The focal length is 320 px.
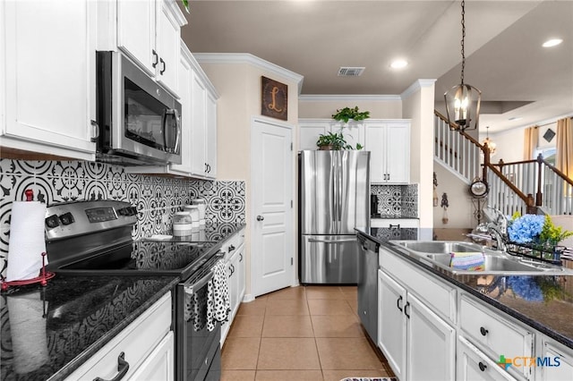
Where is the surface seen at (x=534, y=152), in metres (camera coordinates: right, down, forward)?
(6.59, -1.01, 8.43)

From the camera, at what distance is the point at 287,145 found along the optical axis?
406 cm

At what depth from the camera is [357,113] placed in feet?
15.4

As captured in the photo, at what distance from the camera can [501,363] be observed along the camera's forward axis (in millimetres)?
1021

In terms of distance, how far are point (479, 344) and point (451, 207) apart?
4.78 m

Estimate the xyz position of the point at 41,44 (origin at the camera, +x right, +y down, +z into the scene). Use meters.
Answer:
(-0.73, -0.43, 0.94)

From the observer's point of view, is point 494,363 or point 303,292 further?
point 303,292

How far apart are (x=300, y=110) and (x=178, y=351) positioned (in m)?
4.28

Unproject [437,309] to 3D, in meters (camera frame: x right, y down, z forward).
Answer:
(0.70, 0.55, 1.47)

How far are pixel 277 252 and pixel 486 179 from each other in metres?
4.02

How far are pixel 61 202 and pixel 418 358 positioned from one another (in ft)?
6.36

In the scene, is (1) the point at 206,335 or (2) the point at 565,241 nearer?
(1) the point at 206,335

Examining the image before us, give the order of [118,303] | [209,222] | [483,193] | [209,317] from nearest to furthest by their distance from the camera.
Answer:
1. [118,303]
2. [209,317]
3. [209,222]
4. [483,193]

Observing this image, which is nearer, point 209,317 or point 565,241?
point 209,317

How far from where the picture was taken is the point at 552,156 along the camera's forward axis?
26.4 feet

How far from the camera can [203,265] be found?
65.4 inches

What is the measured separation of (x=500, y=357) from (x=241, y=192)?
290 centimetres

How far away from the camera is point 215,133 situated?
11.5 feet

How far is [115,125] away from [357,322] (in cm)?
271

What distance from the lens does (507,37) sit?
3.46 meters

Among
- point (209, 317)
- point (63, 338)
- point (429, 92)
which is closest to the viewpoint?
point (63, 338)

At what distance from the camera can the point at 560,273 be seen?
131cm

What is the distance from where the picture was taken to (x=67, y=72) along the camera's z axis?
106 cm
